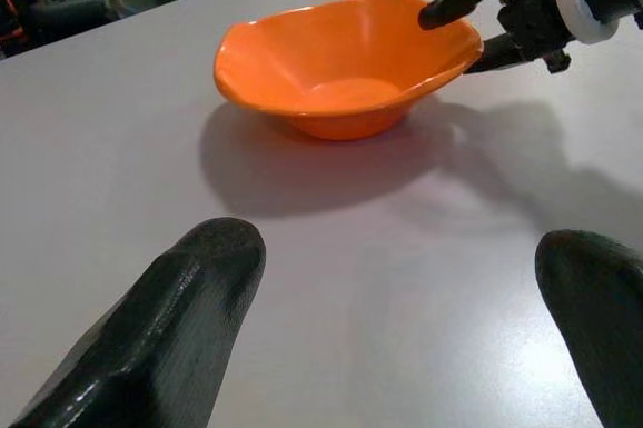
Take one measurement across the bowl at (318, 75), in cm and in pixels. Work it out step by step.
True span: about 17.3 cm
Endpoints: (225, 96), (480, 41)
Span in pixels = sqrt((480 - 225)^2 + (96 - 41)^2) = 261 px
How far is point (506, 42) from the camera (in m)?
0.30
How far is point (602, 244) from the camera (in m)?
0.08
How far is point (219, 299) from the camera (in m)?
0.08
